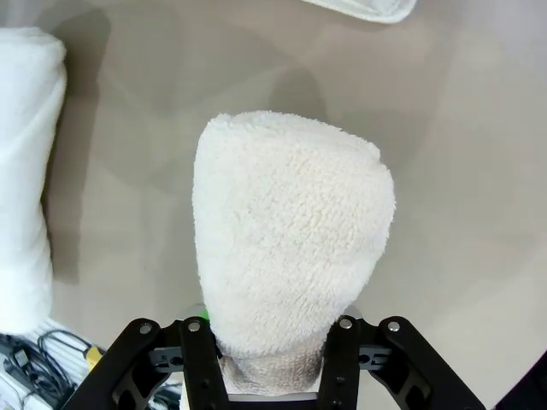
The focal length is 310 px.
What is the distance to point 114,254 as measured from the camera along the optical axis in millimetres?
206

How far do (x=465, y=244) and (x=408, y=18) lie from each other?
0.15 metres

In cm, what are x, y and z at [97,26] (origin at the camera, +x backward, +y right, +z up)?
(-15.0, -11.4, 11.9)

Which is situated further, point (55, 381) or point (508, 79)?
point (55, 381)

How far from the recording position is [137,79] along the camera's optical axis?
0.16m

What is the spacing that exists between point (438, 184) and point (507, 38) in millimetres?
109

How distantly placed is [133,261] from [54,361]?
1.867ft

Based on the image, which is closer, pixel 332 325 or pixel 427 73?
pixel 332 325

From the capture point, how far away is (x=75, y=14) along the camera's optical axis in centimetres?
14.7

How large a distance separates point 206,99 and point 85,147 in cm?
9.3

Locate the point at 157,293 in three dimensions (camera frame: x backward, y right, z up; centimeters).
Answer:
(-21.3, -8.7, -6.2)

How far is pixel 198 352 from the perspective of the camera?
0.09m

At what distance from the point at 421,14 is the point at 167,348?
0.20 meters

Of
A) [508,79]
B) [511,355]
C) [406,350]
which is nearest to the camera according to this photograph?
[406,350]

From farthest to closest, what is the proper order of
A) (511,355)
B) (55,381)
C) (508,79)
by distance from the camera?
(55,381)
(511,355)
(508,79)

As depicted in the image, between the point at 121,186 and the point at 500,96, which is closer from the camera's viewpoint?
the point at 500,96

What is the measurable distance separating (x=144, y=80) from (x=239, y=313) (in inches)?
5.71

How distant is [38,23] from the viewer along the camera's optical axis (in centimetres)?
14.9

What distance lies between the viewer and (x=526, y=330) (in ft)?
0.66

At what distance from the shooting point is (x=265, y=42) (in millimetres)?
150

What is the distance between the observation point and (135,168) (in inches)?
7.14

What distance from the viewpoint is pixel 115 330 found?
0.23 meters

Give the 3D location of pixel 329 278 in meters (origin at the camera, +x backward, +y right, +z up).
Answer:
(-0.090, 0.017, -0.020)
